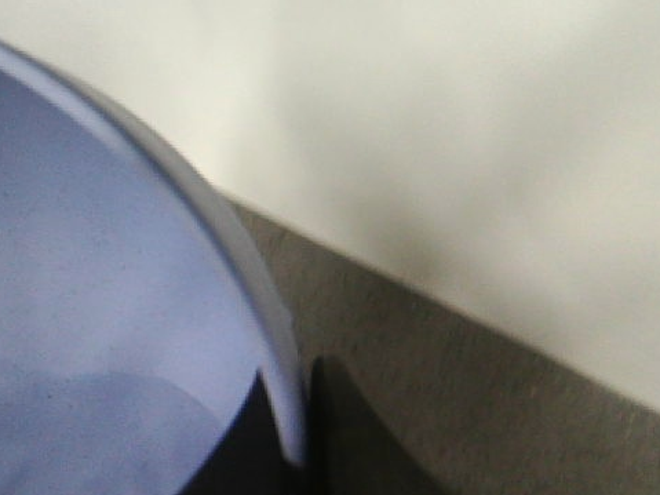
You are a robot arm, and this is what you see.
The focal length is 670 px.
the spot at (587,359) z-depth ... 37.6 cm
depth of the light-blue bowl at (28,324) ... 15.1 cm
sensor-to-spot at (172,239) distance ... 13.6 cm
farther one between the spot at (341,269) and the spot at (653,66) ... The spot at (341,269)
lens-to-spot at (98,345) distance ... 15.1 cm
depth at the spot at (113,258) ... 14.3 cm
